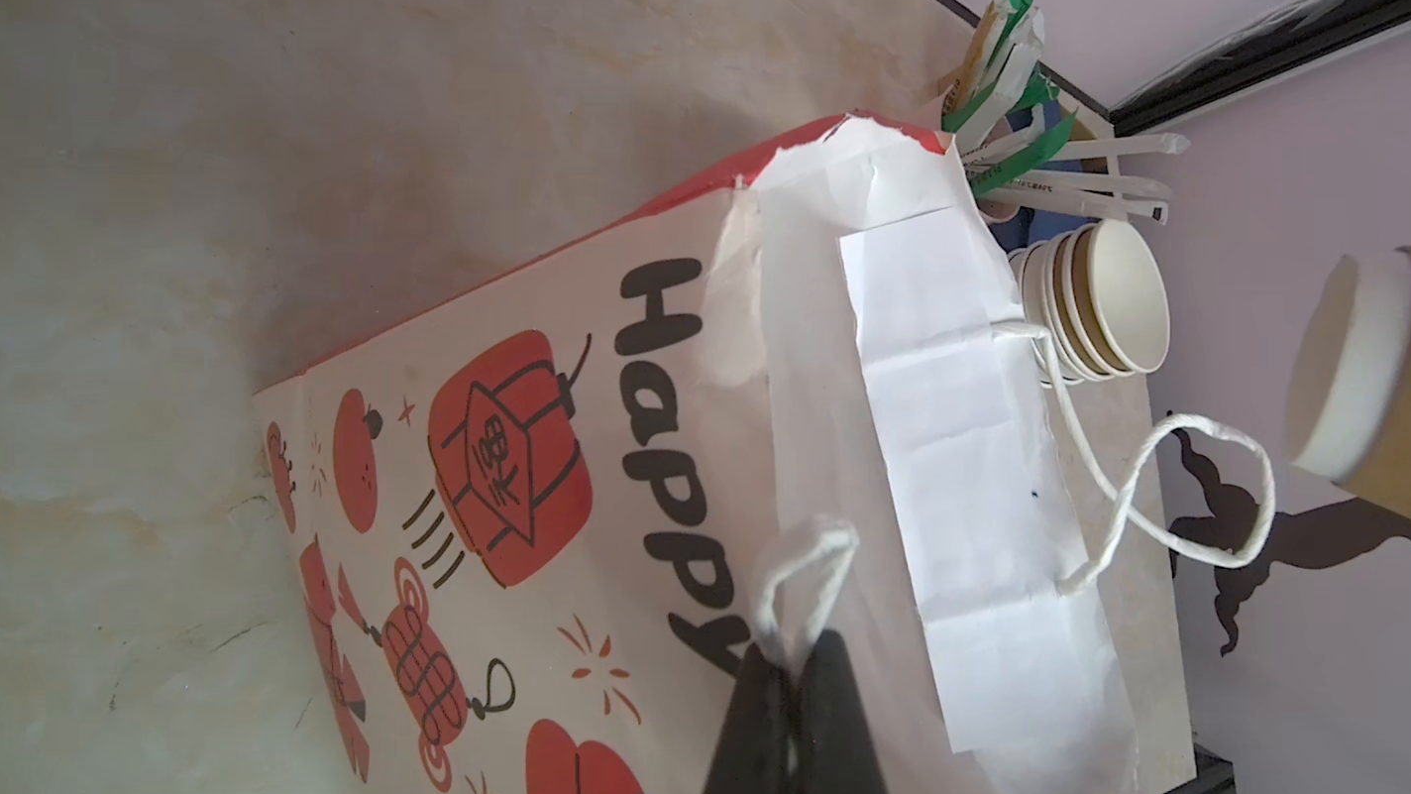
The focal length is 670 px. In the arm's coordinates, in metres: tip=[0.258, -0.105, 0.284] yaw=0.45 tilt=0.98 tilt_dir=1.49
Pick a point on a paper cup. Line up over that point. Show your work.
Paper cup: pixel (1128, 285)
Going straight down, the gripper lands at: (423, 588)
Offset right in the image ≈ 0.321 m
Offset up in the image ≈ 0.154 m
Image right, in the arm's axes = (cos(yaw), sin(yaw)) = (cos(0.45), sin(0.45)) = (0.900, 0.435)
Image up, in the arm's axes = (-sin(yaw), cos(yaw)) = (-0.435, 0.900)
Move = offset right * image right + offset up * image up = 0.321 * (0.900, 0.435) + 0.154 * (-0.435, 0.900) = (0.222, 0.278) m
New position = tip + move = (0.258, -0.105) + (0.222, 0.278) = (0.480, 0.173) m
Length of the move = sqrt(0.222^2 + 0.278^2) = 0.356 m
Lined up before the move (within 0.02 m)? 0.356 >= 0.02, so no
